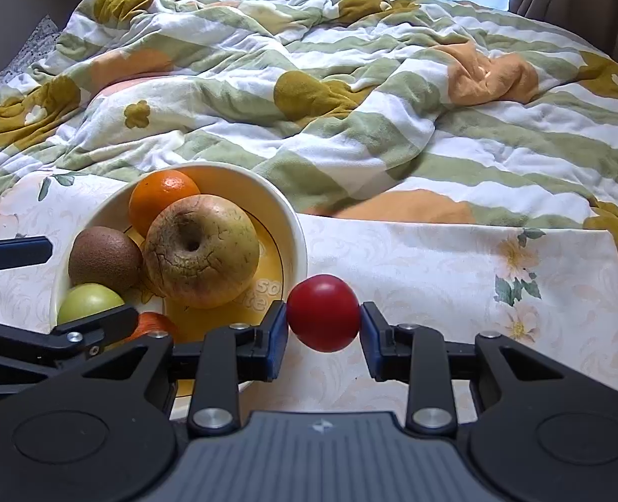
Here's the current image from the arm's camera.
From the viewpoint of this photo, the small red fruit seen at (324, 312) is 13.2 cm away.
From the viewpoint of this photo, the desk seen at (466, 274) is 24.4 cm away.
From the viewpoint of this photo, pixel (250, 231) is 22.0 cm away.
From the viewpoint of this photo, pixel (511, 298) is 22.6 cm away.
